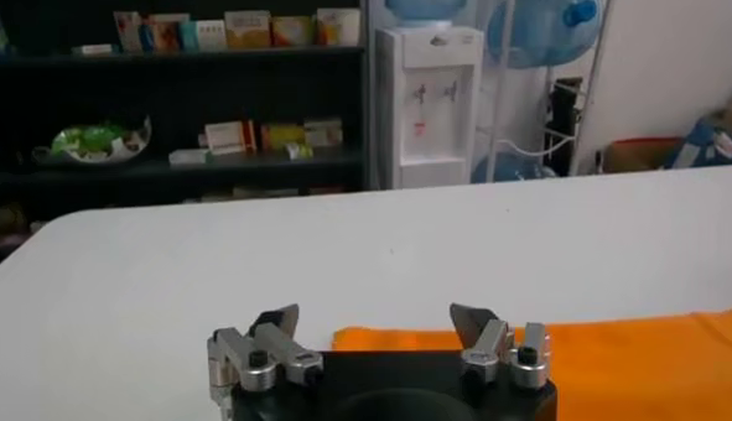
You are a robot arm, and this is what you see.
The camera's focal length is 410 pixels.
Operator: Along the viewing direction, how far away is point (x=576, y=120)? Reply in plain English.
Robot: The depth is 5.5 ft.
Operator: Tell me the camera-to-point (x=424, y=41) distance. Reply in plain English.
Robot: Roughly 4.1 ft.
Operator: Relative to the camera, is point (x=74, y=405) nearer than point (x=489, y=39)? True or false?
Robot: true
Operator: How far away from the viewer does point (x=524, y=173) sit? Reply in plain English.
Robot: The depth is 5.5 ft.
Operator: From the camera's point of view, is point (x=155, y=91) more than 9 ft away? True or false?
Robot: false
